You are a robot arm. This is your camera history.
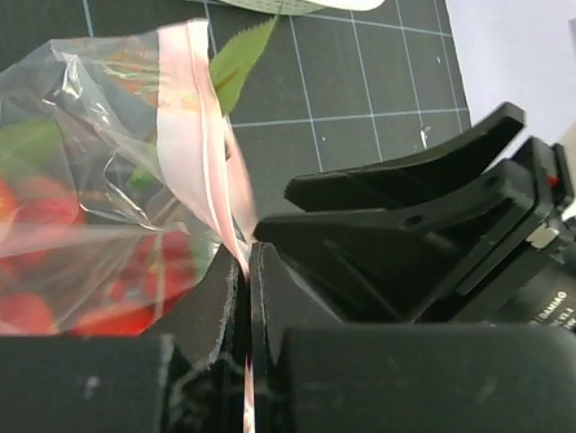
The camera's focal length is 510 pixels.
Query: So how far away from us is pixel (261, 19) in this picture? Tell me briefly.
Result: I'd say 18.1 inches.
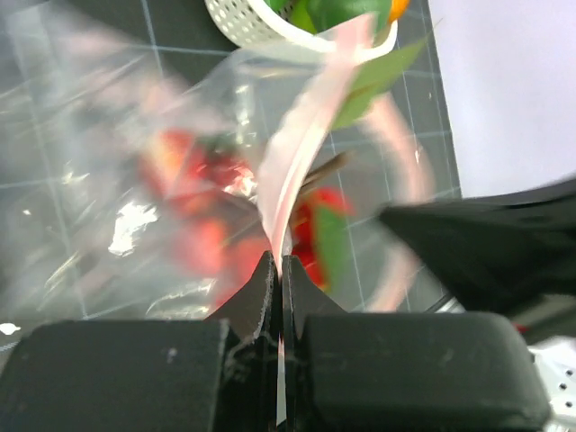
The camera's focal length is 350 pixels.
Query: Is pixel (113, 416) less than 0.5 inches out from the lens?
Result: no
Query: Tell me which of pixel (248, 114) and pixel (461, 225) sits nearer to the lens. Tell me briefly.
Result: I'd say pixel (461, 225).
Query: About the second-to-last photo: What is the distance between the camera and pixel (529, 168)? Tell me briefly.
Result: Somewhere near 7.5 inches.
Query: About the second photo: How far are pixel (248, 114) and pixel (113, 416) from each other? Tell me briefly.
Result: About 14.6 inches, straight-line.
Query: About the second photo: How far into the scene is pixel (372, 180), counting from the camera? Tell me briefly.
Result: Depth: 20.1 inches.
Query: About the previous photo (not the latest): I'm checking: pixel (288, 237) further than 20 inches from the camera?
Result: no
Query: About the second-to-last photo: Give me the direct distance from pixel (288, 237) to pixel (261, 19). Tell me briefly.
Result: Somewhere around 11.8 inches.
